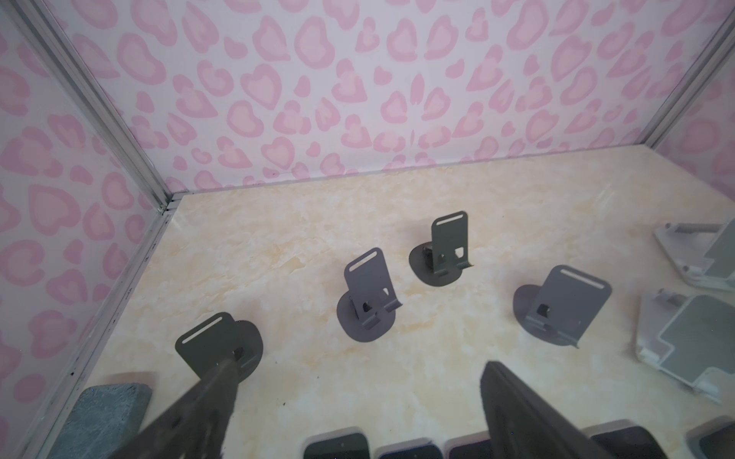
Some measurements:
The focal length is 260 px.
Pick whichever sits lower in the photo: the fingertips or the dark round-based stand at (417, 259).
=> the fingertips
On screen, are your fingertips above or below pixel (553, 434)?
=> above
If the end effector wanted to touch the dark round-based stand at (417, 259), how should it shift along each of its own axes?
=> 10.6 cm right, 15.1 cm down, 30.8 cm forward
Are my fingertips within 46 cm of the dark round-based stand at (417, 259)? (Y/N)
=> Y
